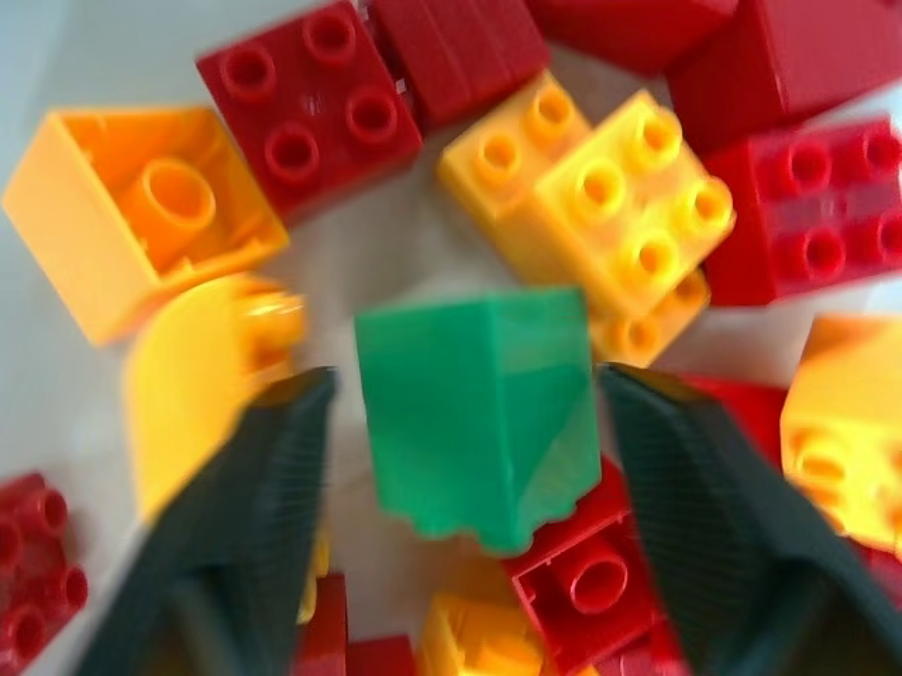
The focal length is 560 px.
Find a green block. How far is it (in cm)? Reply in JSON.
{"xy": [481, 393], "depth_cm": 8.6}
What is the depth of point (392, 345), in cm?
9.5
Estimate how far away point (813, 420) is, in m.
0.099
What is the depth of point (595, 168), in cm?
9.8
